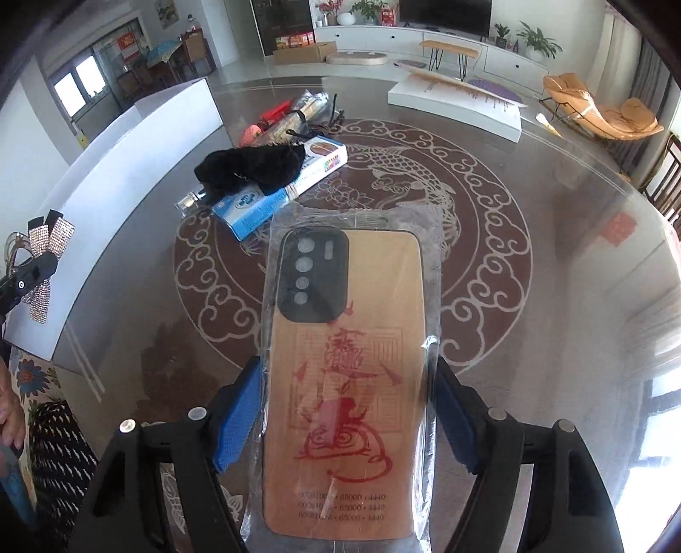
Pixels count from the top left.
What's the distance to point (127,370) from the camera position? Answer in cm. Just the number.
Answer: 17.6
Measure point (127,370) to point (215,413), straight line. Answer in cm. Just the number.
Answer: 19.6
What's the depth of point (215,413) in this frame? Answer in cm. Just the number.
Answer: 7.3
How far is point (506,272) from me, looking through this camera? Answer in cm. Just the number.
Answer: 18.7
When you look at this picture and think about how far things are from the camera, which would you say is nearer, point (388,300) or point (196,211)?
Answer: point (388,300)
